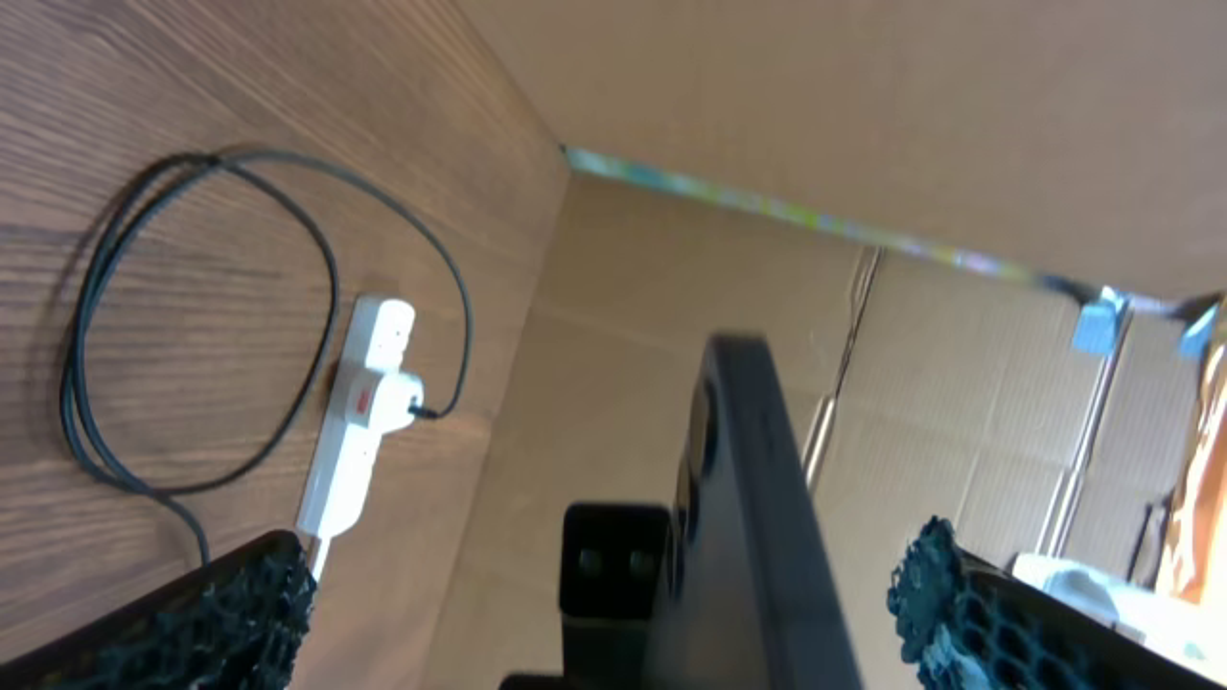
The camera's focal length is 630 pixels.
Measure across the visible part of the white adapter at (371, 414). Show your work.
True size ≈ 20.7 cm
Edges: (339, 534), (402, 301)
Apparent size = √((402 − 339)² + (534 − 301)²) = 241 px
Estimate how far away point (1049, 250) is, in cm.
67.3
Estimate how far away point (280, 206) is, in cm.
40.2
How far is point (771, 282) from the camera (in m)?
0.84
